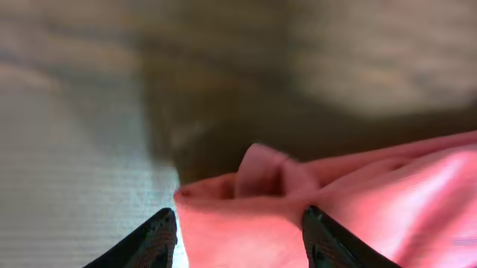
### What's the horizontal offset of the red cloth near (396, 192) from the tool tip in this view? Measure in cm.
About 8 cm right.

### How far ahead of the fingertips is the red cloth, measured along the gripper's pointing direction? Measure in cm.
The red cloth: 2 cm.

